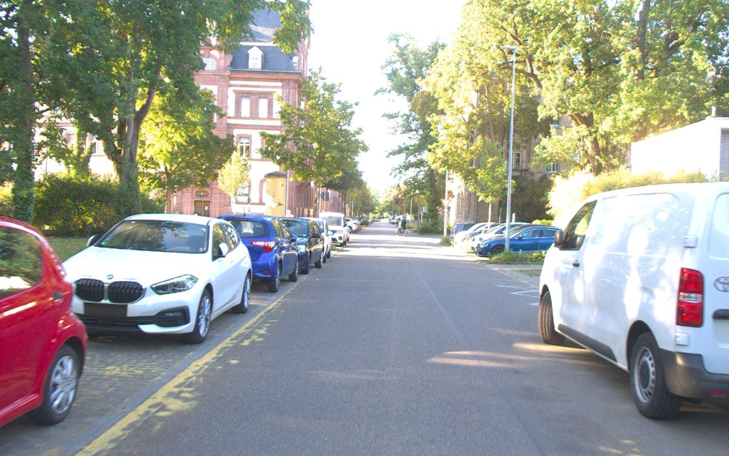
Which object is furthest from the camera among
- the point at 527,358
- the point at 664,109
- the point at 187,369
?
the point at 664,109

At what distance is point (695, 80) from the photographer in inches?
1549

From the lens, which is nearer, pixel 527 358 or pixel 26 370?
pixel 26 370

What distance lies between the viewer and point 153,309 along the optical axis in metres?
7.45

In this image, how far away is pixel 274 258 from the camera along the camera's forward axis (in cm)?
1366

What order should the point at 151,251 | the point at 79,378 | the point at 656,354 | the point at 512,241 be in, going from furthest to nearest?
the point at 512,241, the point at 151,251, the point at 656,354, the point at 79,378

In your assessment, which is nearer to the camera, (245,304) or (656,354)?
(656,354)

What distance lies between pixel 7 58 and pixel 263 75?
2162 inches

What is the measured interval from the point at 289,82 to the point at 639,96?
3884 cm

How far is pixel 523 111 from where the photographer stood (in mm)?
69192

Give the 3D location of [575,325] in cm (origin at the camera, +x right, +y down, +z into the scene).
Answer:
(241, 106, 771)

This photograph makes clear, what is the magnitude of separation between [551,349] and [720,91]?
39.2 m

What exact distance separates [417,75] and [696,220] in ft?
228

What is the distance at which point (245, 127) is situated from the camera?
70.1 m

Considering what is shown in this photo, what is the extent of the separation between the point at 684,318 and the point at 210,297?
212 inches

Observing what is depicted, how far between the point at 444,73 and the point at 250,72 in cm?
2157

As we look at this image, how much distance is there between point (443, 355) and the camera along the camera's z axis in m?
7.92

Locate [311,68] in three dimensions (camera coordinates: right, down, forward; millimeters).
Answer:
(-2642, -7612, 33947)

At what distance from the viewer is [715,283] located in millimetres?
4994

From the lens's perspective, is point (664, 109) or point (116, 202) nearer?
point (116, 202)

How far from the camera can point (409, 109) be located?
216 ft

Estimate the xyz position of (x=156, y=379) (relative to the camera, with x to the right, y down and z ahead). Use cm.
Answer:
(-191, 132, 628)

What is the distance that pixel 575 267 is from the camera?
305 inches
